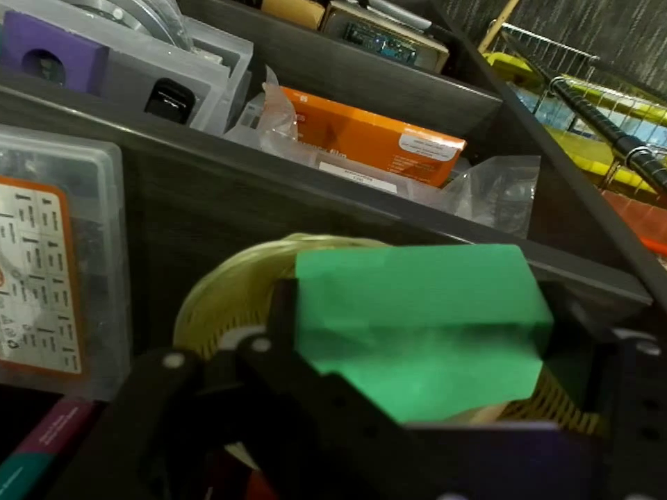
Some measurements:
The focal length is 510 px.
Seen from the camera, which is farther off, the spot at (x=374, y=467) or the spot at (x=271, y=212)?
The spot at (x=271, y=212).

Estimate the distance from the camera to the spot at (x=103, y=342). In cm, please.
Approximately 29.8cm.

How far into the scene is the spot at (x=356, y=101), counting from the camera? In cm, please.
Approximately 61.4cm.

